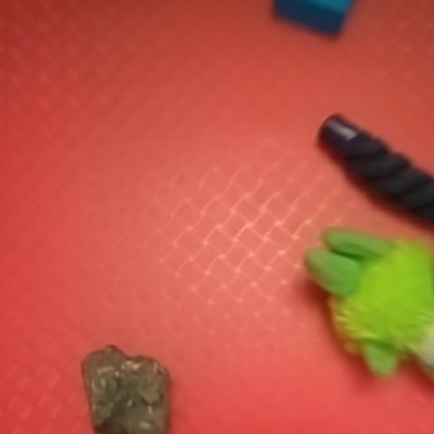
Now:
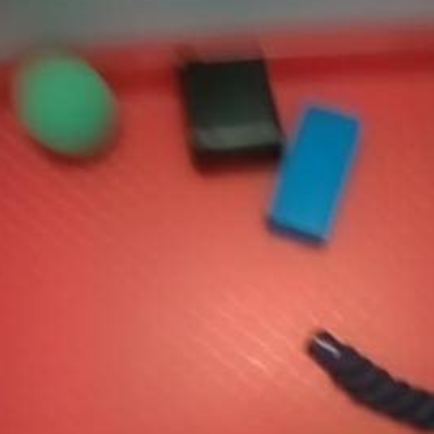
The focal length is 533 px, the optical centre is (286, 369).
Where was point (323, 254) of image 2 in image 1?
[338, 45]
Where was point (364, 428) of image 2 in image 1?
[382, 230]
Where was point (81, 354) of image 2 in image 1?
[61, 138]
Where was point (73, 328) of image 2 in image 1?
[53, 110]
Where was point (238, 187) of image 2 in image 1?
out of view
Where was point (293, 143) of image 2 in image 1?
out of view
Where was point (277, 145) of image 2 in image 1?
out of view
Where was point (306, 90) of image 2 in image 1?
out of view
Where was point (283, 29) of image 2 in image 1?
out of view
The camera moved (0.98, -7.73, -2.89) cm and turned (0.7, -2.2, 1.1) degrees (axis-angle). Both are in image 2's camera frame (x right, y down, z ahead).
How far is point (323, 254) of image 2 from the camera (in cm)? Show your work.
Same point in image 1: (338, 45)
Lens distortion: too large to triangulate
Depth ≈ 23.7 cm
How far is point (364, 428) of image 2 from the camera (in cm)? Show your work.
Same point in image 1: (382, 230)
Lens distortion: small
Corrected for the turn = (382, 230) rotated by (-0.7, 2.2, -1.1) degrees = (400, 234)
Parallax in y = 234 − 428 = -194 px
Pixels from centre = 234 − 369 = -135 px
Depth = (focal length × move down − pixels from centre × move ahead) ÷ parallax = (533 × (-7.73) − (-135) × (-2.89)) ÷ (-194) = (-4120.09 − 390.15) ÷ (-194) = -4510.24 ÷ (-194) = 23.2 cm
